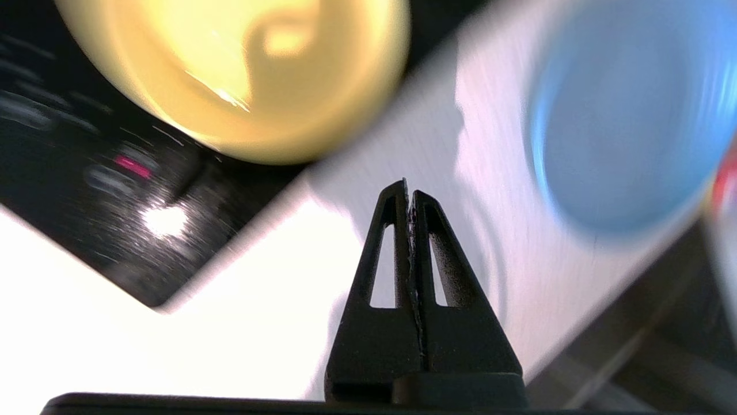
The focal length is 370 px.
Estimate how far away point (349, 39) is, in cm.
21.6
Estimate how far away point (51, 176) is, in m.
0.192
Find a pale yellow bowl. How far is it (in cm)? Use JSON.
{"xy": [267, 74], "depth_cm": 21.0}
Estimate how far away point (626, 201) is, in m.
0.328
